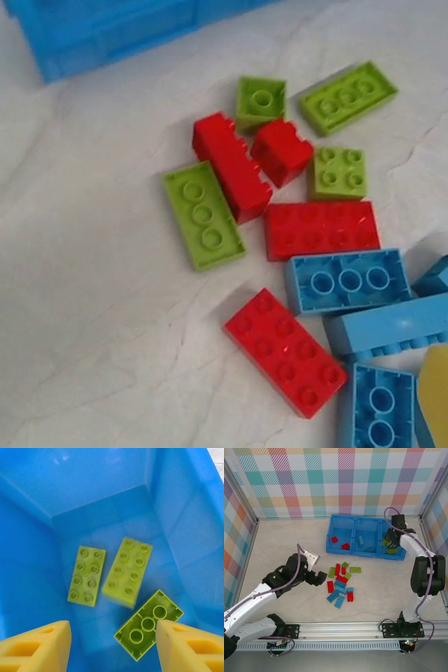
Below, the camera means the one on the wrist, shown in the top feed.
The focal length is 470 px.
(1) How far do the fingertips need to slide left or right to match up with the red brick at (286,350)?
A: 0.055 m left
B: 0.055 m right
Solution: B: 0.055 m right
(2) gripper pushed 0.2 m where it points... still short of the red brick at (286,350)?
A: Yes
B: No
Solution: B: No
